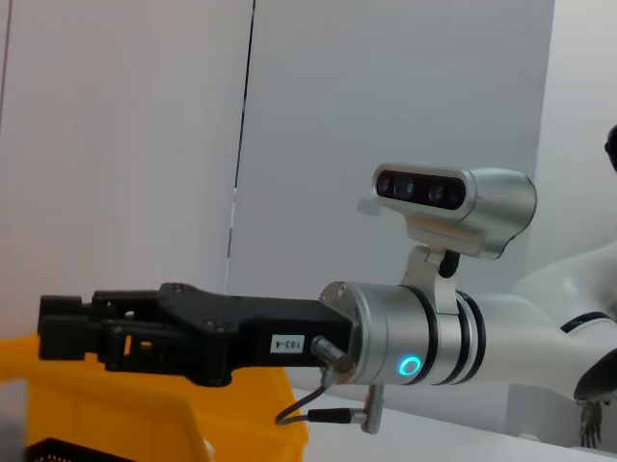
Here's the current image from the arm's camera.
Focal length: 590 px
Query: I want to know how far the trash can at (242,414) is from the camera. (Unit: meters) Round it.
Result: Somewhere near 0.49m.
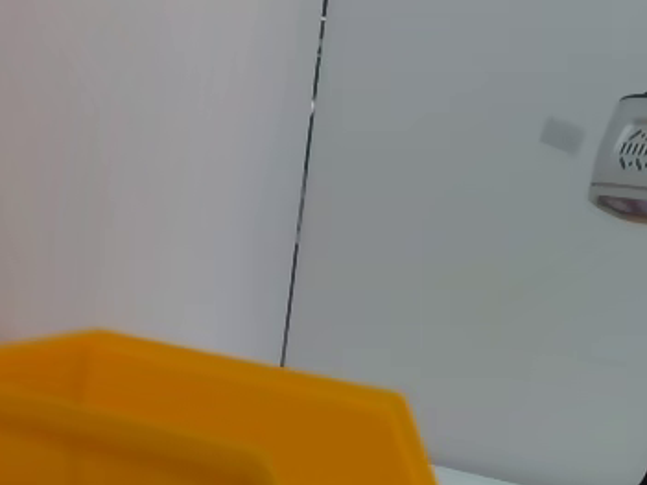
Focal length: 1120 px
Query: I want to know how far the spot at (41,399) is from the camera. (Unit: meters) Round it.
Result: Somewhere near 0.46m.
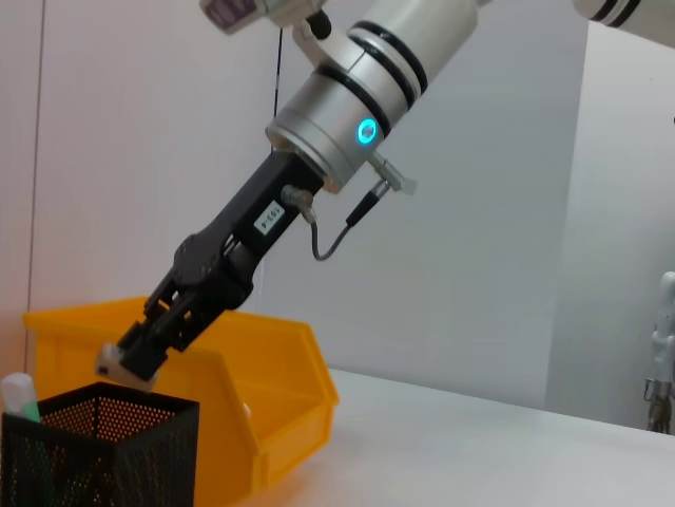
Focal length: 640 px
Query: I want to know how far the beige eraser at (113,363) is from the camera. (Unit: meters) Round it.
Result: Somewhere near 0.39m.
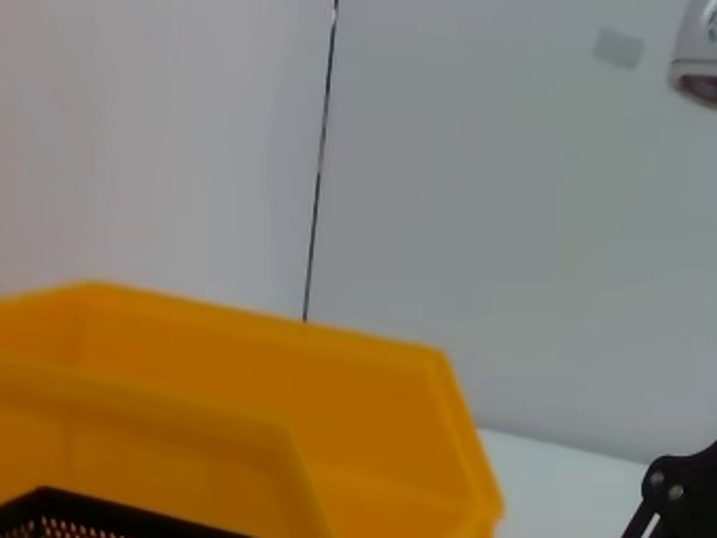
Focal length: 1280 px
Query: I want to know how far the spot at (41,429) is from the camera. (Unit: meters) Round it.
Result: Somewhere near 0.46m.
